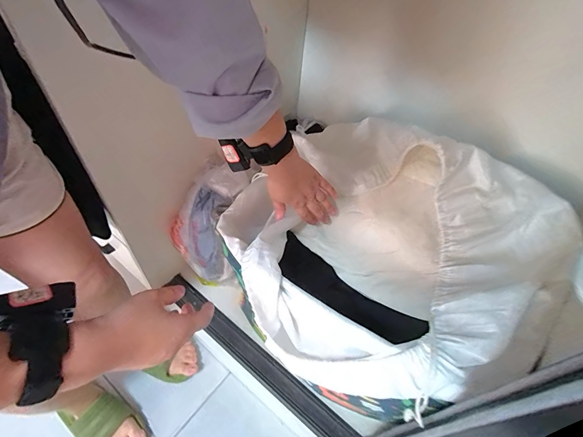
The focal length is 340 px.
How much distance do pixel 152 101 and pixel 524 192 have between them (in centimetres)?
74.3

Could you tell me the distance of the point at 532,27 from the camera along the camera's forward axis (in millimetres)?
557

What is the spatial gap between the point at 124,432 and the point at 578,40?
1.146m

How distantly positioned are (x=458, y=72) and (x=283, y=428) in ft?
3.097

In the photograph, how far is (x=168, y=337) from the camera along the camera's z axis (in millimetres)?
319

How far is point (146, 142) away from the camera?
0.738 metres

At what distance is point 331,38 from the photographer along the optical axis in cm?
88.1

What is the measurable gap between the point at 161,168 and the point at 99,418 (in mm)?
591

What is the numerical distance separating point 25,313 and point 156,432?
71.2 centimetres

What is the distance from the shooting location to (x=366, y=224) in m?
0.605

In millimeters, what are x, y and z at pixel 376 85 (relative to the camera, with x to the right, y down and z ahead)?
(213, -336, 851)

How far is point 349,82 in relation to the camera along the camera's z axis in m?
0.895

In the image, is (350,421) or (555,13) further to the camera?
(350,421)

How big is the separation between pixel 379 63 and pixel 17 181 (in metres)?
0.769

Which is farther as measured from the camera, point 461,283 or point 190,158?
point 190,158

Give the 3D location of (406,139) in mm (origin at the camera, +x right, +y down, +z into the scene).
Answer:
(193, -133, 567)

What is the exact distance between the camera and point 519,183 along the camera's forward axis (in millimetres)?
590

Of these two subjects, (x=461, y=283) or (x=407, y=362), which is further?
(x=461, y=283)

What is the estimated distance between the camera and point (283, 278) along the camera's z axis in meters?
0.508

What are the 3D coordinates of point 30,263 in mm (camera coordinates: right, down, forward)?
(-366, 63, 472)

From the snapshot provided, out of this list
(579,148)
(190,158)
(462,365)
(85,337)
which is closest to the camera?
(85,337)

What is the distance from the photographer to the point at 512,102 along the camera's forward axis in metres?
0.675

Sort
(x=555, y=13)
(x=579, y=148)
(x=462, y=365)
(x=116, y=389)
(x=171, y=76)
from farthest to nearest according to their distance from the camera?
(x=116, y=389) > (x=579, y=148) > (x=555, y=13) > (x=462, y=365) > (x=171, y=76)
